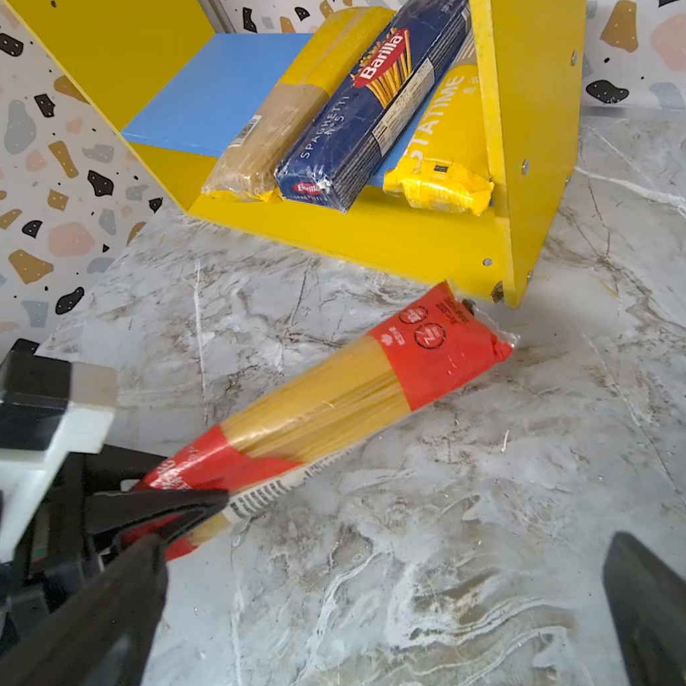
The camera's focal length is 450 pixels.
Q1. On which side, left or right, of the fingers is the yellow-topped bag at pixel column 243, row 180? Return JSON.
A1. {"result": "left"}

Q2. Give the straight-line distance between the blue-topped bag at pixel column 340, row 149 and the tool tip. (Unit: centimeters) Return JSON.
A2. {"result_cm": 30}

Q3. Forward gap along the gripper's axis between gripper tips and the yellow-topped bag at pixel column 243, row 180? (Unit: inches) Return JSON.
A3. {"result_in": 13}

